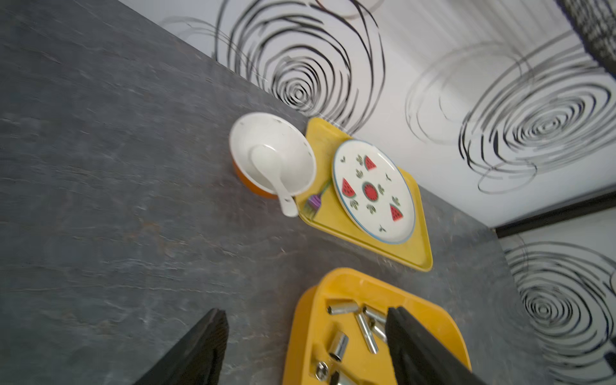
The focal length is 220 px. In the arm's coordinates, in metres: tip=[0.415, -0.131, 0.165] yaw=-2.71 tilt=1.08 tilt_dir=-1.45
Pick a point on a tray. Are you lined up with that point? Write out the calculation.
Tray: pixel (411, 253)
Where the gripper would land if lowered straight down: (226, 323)
Error right in the image: about 0.324 m
Error up in the image: about 0.111 m
Image right, in the arm's axes = (cos(yaw), sin(yaw)) = (cos(-2.71), sin(-2.71)) = (-0.908, -0.418)
Image up, in the arm's axes = (-sin(yaw), cos(yaw)) = (0.418, -0.908)
Move = error right * image right + error up * image up = 0.324 * (-0.908, -0.418) + 0.111 * (0.418, -0.908) = (-0.248, -0.236) m
New position = tip + move = (0.415, -0.131) + (-0.248, -0.236) = (0.167, -0.367) m
Distance to move = sqrt((-0.248)^2 + (-0.236)^2) = 0.342 m
Lined up (within 0.02 m)? 0.342 >= 0.02, so no
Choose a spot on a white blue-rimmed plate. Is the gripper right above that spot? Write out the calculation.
White blue-rimmed plate: pixel (373, 191)
Where the gripper would land if lowered straight down: (226, 323)
Error right in the image: about 0.239 m
Error up in the image: about 0.210 m
Image right, in the arm's axes = (cos(yaw), sin(yaw)) = (cos(-2.71), sin(-2.71)) = (-0.908, -0.418)
Image up, in the arm's axes = (-sin(yaw), cos(yaw)) = (0.418, -0.908)
Move = error right * image right + error up * image up = 0.239 * (-0.908, -0.418) + 0.210 * (0.418, -0.908) = (-0.129, -0.291) m
New position = tip + move = (0.415, -0.131) + (-0.129, -0.291) = (0.286, -0.422) m
Distance to move = sqrt((-0.129)^2 + (-0.291)^2) = 0.318 m
Lined up (within 0.02 m)? 0.318 >= 0.02, so no
